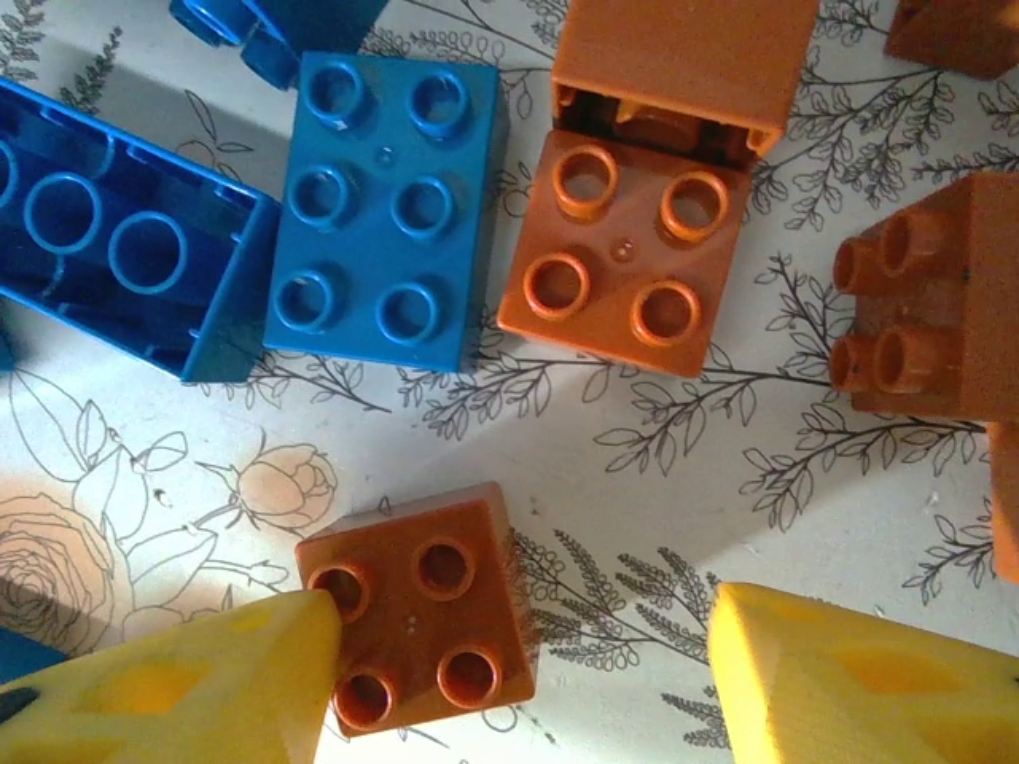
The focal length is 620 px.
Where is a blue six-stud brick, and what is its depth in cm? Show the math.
Location: (382, 207)
Edge pixels: (368, 359), (405, 59)
Apparent size = sqrt((405 - 368)^2 + (359 - 59)^2) = 302 px
True size: about 4.6 cm
Depth = focal length * true size / apparent size = 620 * 4.6 / 302 = 9.4 cm
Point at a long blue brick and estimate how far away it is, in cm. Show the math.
Location: (104, 223)
Edge pixels: (81, 327), (161, 148)
Apparent size = sqrt((161 - 81)^2 + (327 - 148)^2) = 196 px
True size: about 3.1 cm
Depth = focal length * true size / apparent size = 620 * 3.1 / 196 = 9.8 cm
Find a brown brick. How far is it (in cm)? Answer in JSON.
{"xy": [422, 626], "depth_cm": 9.3}
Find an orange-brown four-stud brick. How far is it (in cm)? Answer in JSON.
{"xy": [628, 265], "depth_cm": 9.1}
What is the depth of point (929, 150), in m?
0.107
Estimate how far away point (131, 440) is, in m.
0.119
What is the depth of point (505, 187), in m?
0.113
